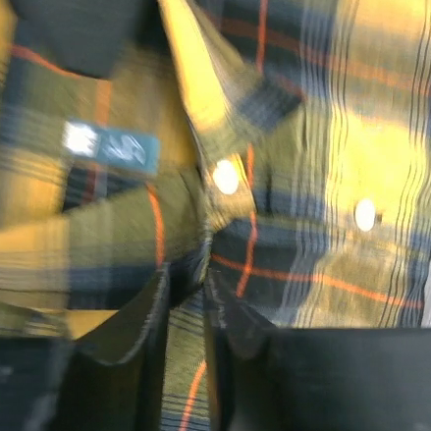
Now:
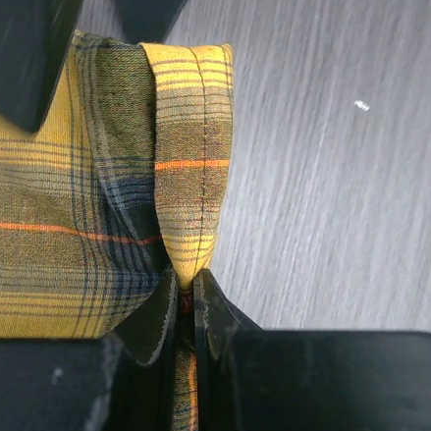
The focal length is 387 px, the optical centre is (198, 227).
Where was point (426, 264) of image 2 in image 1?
out of view
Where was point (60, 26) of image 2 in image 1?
moved
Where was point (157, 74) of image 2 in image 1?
out of view
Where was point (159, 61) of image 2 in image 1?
out of view
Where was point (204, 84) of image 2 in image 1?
out of view
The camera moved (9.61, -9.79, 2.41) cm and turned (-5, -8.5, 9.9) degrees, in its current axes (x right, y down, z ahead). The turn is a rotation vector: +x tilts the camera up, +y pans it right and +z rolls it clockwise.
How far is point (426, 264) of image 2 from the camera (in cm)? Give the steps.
Same point in image 1: out of view, so can't triangulate
Depth ≈ 22.4 cm
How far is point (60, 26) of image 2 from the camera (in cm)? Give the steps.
Same point in image 1: it moved, so can't triangulate
Depth ≈ 8.0 cm
